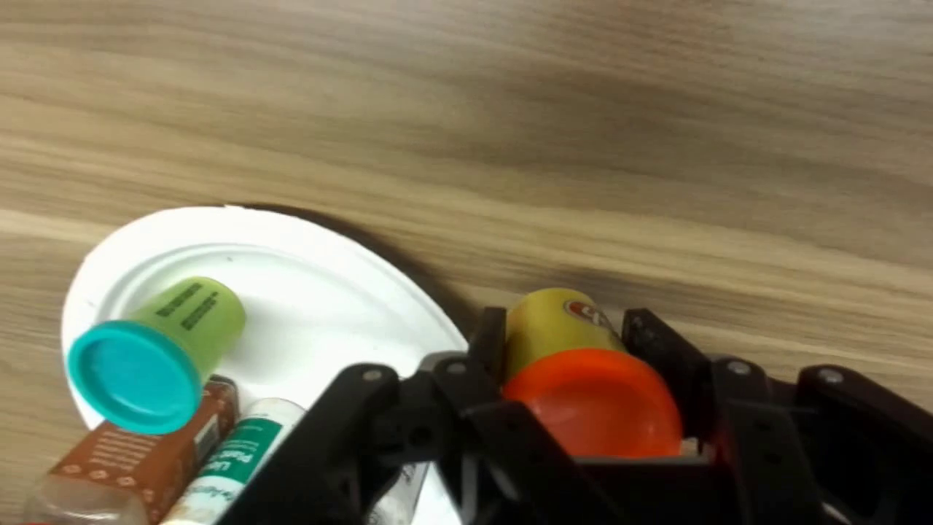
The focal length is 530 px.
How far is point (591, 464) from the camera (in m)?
0.096
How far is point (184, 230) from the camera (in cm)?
21.8
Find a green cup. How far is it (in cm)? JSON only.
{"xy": [143, 359], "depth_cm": 20.5}
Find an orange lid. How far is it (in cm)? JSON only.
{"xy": [598, 398], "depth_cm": 13.6}
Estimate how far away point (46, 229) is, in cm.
24.9
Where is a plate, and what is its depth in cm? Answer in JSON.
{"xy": [338, 310], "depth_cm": 24.3}
